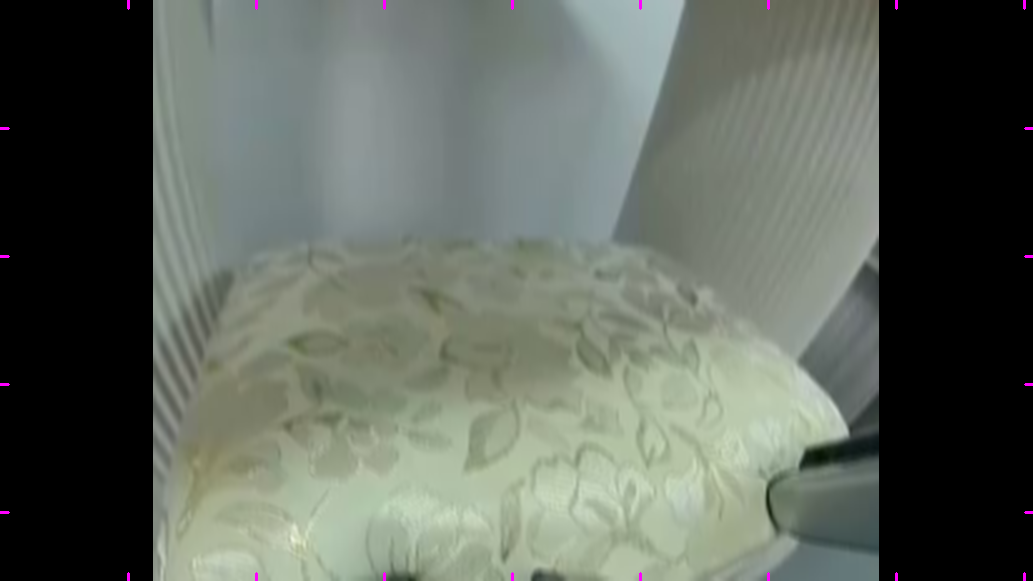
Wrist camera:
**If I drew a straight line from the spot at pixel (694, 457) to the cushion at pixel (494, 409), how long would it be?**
About 7.9 centimeters

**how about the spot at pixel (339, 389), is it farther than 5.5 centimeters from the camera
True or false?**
True

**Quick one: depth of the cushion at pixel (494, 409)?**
About 12.0 centimeters

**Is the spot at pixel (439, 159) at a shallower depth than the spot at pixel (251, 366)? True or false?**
False

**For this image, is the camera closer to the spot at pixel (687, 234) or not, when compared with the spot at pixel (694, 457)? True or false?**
False

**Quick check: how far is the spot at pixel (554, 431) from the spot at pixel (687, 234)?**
About 31.6 centimeters

